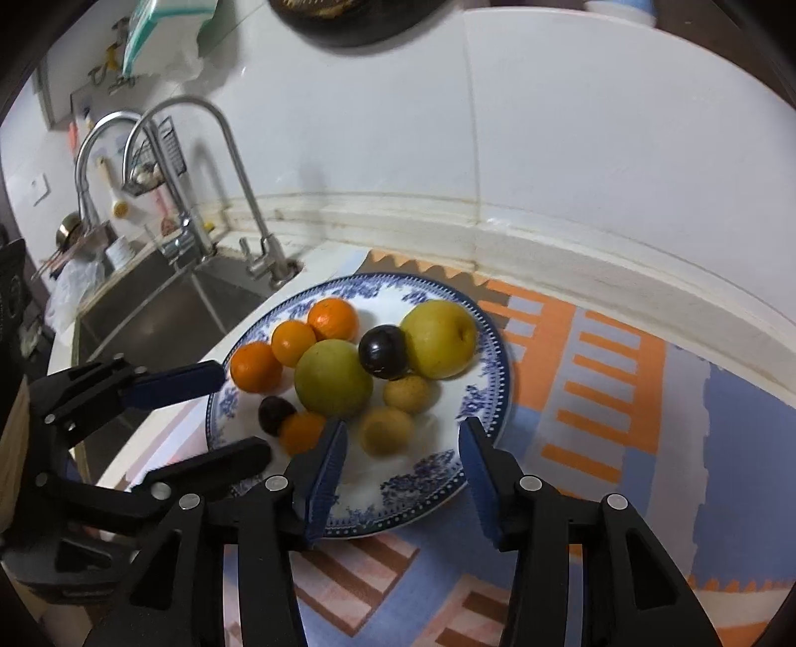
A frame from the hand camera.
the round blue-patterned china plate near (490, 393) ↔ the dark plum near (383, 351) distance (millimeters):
67
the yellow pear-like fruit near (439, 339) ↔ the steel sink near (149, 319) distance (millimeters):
486
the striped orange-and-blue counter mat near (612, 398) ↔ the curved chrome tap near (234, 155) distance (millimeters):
392
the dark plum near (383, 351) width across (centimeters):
2.8
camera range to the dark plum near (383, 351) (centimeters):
16.3
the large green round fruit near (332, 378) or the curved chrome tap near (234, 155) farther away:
curved chrome tap
